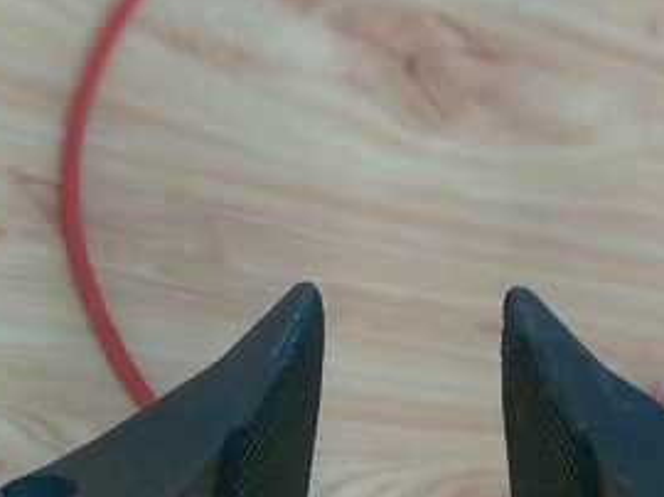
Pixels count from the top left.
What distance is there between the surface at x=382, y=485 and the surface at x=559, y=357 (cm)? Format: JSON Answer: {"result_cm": 24.5}
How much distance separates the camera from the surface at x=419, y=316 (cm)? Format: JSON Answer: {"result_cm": 37.2}
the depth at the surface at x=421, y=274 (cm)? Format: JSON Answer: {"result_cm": 37.7}
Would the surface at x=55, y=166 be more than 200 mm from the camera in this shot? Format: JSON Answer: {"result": true}
